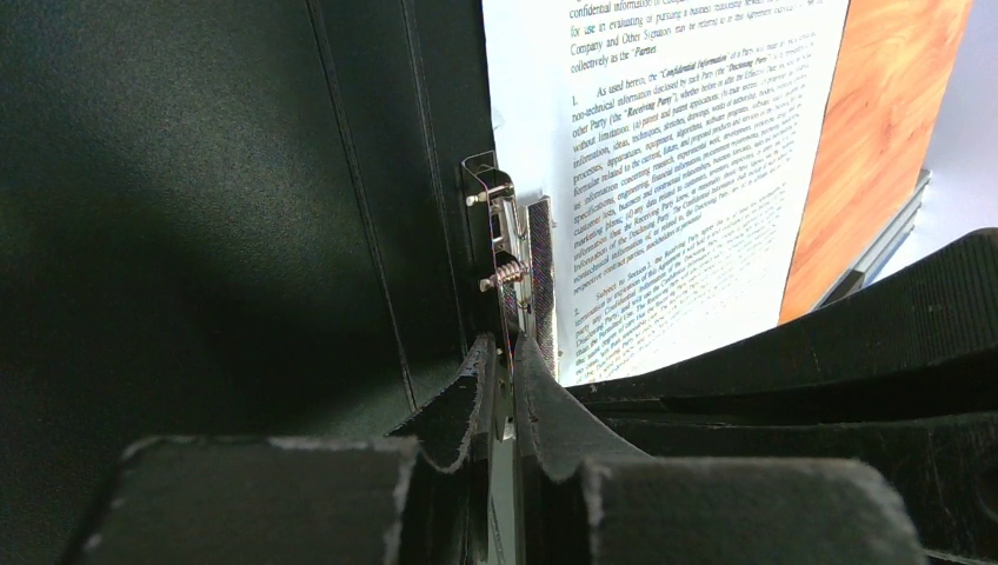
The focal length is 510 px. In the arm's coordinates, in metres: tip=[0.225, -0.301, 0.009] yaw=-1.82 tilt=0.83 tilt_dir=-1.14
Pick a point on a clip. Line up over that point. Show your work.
Clip: at (513, 253)
Going straight down, the gripper lands at: (491, 339)
Offset right in the image ≈ 0.003 m
Offset up in the image ≈ 0.028 m
Image right, in the arm's axes = (cos(yaw), sin(yaw)) = (cos(-1.82), sin(-1.82)) = (-0.247, -0.969)
Image up, in the arm's axes = (-sin(yaw), cos(yaw)) = (0.969, -0.247)
Move = offset right * image right + offset up * image up = 0.003 * (-0.247, -0.969) + 0.028 * (0.969, -0.247) = (0.026, -0.010) m
Target = tip + move = (0.225, -0.301) + (0.026, -0.010) = (0.251, -0.311) m
Distance to move = sqrt(0.026^2 + (-0.010)^2) = 0.028 m
Lined up before moving (within 0.02 m)? 0.028 >= 0.02, so no
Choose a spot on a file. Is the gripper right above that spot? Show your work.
File: at (671, 152)
Going straight down, the gripper lands at: (491, 339)
Offset right in the image ≈ 0.083 m
Offset up in the image ≈ 0.048 m
Image right, in the arm's axes = (cos(yaw), sin(yaw)) = (cos(-1.82), sin(-1.82)) = (-0.247, -0.969)
Image up, in the arm's axes = (-sin(yaw), cos(yaw)) = (0.969, -0.247)
Move = offset right * image right + offset up * image up = 0.083 * (-0.247, -0.969) + 0.048 * (0.969, -0.247) = (0.026, -0.092) m
Target = tip + move = (0.225, -0.301) + (0.026, -0.092) = (0.251, -0.393) m
Distance to move = sqrt(0.026^2 + (-0.092)^2) = 0.096 m
Lined up (within 0.02 m)? 0.096 >= 0.02, so no
